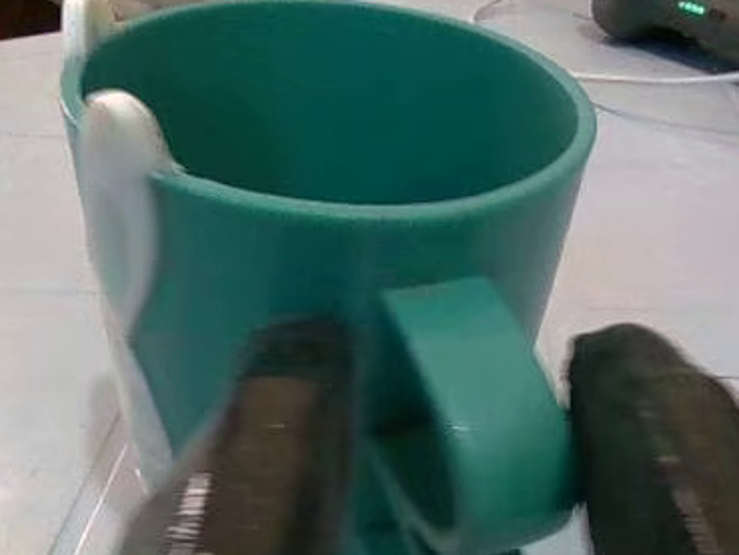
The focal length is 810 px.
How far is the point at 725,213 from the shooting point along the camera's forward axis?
307 mm

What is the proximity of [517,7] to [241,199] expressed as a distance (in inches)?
18.22

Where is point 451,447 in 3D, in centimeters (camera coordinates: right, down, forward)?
(0.9, 1.8, 8.3)

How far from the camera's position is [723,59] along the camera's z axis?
43.5 centimetres

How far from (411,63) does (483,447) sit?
0.10 metres

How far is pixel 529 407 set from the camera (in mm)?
86

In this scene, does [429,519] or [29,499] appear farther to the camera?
[29,499]

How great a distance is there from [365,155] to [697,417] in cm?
11.8

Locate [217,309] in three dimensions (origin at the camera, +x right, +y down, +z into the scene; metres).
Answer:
(-0.021, 0.004, 0.109)

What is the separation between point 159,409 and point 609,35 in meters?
0.42

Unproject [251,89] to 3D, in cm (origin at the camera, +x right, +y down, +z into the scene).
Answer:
(-2.4, -3.8, 16.8)

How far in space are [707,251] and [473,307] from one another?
0.694 ft

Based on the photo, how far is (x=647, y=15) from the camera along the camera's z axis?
1.480 ft

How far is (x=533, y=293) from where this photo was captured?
120 millimetres

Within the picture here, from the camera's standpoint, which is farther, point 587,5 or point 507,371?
point 587,5

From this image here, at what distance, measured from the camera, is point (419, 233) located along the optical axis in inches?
3.84

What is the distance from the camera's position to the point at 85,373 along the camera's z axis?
0.21 metres

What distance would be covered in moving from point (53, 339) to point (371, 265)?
0.15 m

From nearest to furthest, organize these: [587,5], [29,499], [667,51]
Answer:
[29,499]
[667,51]
[587,5]

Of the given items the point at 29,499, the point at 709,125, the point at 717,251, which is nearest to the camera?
the point at 29,499

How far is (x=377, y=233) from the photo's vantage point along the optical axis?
97 millimetres

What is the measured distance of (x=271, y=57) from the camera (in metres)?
0.17

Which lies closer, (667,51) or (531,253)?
(531,253)
